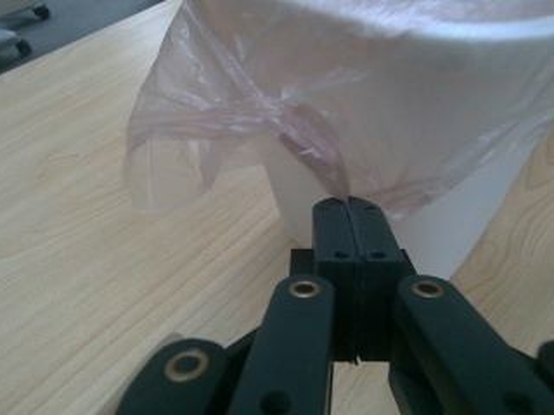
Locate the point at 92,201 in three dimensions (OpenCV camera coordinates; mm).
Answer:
(-131, -4, 277)

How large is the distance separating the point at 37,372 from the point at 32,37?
7.058 ft

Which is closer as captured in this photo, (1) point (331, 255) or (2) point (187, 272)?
(1) point (331, 255)

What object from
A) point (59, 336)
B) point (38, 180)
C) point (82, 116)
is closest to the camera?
point (59, 336)

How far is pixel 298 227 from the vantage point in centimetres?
21.1

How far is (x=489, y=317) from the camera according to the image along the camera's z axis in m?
0.186

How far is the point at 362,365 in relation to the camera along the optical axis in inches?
7.17

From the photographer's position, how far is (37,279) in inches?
9.53

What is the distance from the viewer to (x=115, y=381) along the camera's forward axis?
19.6 centimetres

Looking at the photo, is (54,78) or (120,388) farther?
(54,78)

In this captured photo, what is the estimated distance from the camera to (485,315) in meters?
0.187

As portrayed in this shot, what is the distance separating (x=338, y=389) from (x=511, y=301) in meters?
0.103

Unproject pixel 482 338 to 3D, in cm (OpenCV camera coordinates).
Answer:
(3.1, 2.0, 5.5)

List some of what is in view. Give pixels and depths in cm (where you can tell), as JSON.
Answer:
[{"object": "bag", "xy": [319, 159], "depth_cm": 12.0}, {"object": "white trash bin", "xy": [456, 215]}]

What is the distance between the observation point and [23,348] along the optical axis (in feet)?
0.704

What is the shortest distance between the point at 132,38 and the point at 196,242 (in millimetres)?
301

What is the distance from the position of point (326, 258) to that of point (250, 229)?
0.168 meters

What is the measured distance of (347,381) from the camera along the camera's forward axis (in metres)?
0.179
